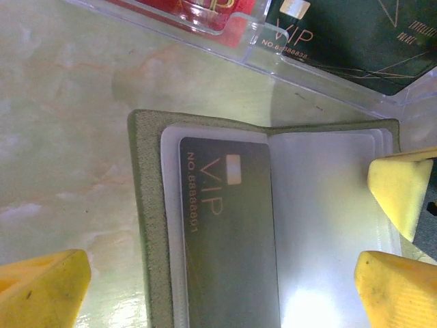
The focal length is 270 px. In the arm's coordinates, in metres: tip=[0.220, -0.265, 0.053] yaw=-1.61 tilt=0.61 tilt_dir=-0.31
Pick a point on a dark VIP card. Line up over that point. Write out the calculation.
Dark VIP card: at (228, 232)
Where the gripper would land: (221, 247)
Error right in the picture ≈ 0.003 m
Error up in the picture ≈ 0.005 m
Picture right, in the arm's axes = (cos(yaw), sin(yaw)) = (cos(-1.61), sin(-1.61)) = (-0.039, -0.999)
Picture up, in the arm's axes = (-sin(yaw), cos(yaw)) = (0.999, -0.039)
Move = error right * picture right + error up * picture up = 0.003 * (-0.039, -0.999) + 0.005 * (0.999, -0.039) = (0.005, -0.003) m
Target = tip + move = (0.220, -0.265) + (0.005, -0.003) = (0.225, -0.268) m
Length of the move = sqrt(0.005^2 + (-0.003)^2) = 0.006 m
Lined up before moving (within 0.02 m)? 0.006 < 0.02, so yes
